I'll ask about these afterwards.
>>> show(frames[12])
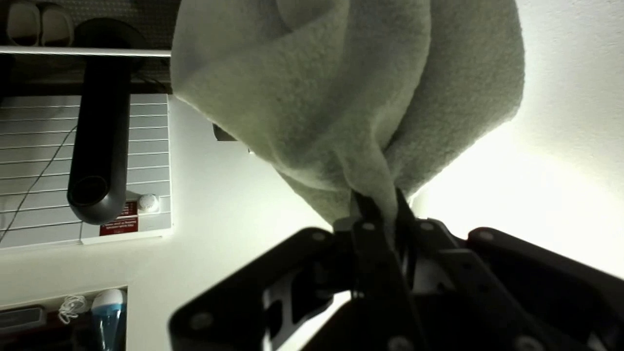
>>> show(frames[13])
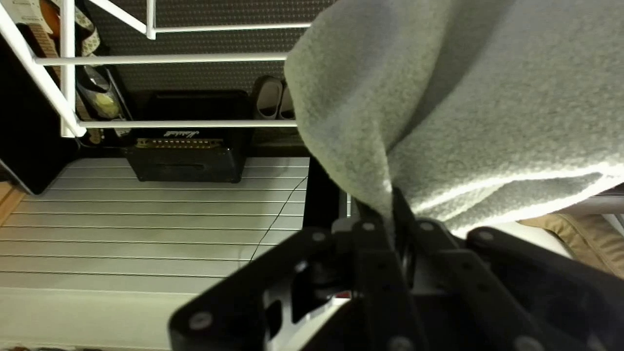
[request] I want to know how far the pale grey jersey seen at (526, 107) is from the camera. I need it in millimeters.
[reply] It's 133 millimetres away.
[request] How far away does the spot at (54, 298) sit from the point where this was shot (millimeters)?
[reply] About 1382 millimetres.
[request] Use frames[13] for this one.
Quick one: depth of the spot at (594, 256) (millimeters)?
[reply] Roughly 1236 millimetres.
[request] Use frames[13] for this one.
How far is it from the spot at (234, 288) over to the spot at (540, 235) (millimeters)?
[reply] Close to 1618 millimetres.
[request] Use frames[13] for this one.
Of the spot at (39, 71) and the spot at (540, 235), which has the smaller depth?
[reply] The spot at (39, 71) is closer to the camera.
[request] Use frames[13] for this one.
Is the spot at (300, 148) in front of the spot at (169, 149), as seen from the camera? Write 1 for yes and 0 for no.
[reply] 0
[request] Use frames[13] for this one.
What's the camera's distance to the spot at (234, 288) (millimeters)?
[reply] It's about 95 millimetres away.
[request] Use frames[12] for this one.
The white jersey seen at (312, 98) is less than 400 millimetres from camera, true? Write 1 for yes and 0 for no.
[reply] 1
